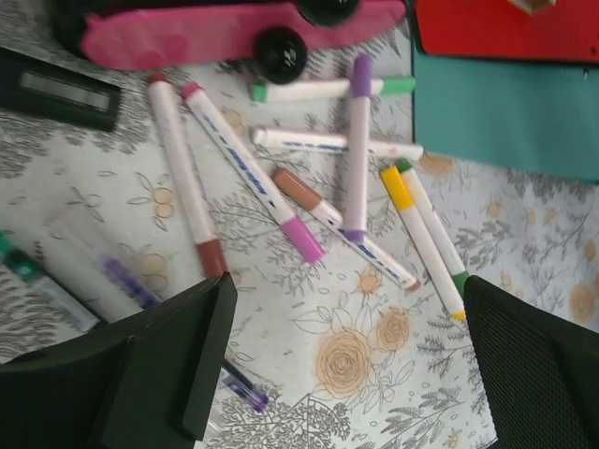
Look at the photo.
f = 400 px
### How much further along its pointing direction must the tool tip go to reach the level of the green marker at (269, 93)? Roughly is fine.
roughly 13 cm

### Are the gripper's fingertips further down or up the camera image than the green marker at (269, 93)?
down

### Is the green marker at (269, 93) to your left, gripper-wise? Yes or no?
yes

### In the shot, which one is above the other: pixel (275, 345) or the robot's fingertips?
the robot's fingertips

